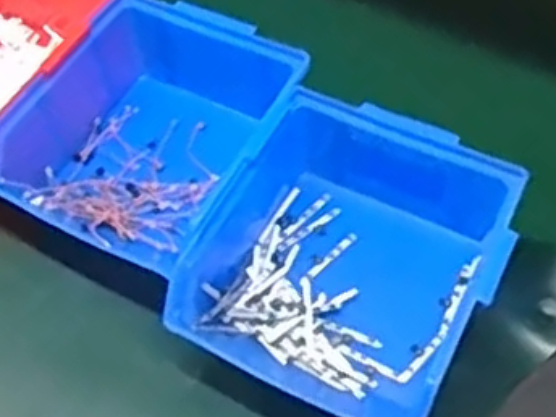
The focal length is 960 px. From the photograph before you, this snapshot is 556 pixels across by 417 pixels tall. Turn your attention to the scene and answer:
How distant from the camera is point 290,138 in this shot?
527 millimetres

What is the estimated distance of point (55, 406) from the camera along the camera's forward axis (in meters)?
0.458

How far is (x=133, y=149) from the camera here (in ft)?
1.755

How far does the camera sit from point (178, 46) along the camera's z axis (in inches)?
21.85

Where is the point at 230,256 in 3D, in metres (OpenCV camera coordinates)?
(-0.025, 0.024, 0.489)

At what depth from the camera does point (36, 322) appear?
0.480 meters

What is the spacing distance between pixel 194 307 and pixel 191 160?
0.365 feet

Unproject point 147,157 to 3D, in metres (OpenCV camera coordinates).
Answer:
(-0.073, -0.029, 0.532)

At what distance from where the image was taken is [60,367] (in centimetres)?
46.8

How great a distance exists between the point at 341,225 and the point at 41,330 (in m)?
0.163

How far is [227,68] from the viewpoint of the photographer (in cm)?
57.1

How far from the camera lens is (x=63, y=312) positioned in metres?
0.481

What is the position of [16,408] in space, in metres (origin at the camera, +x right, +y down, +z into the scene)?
(-0.125, 0.095, 0.457)

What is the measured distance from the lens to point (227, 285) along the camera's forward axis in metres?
0.482
